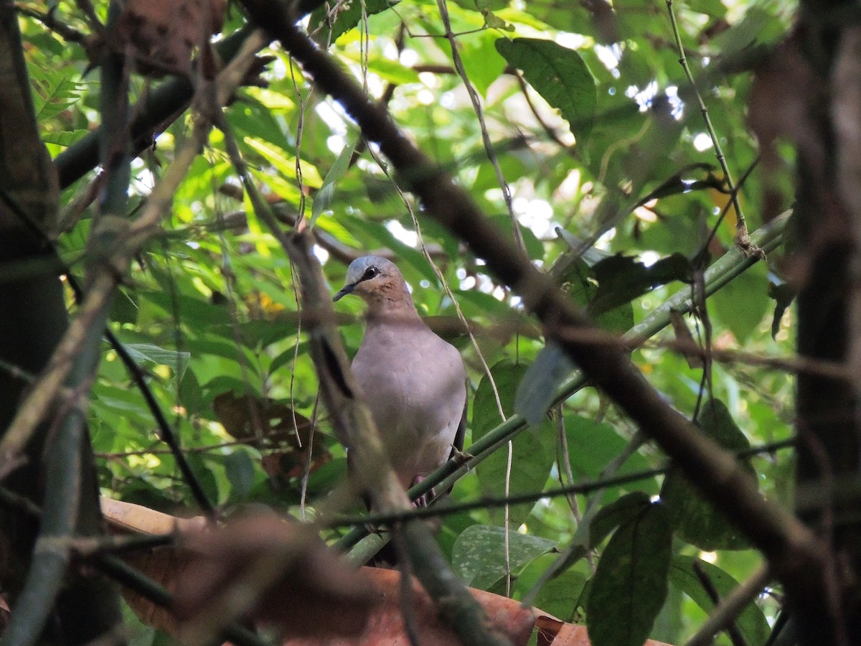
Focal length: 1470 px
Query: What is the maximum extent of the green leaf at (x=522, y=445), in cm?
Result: 15 cm
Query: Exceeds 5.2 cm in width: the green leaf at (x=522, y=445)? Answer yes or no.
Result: yes
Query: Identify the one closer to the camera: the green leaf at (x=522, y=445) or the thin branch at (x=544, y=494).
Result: the thin branch
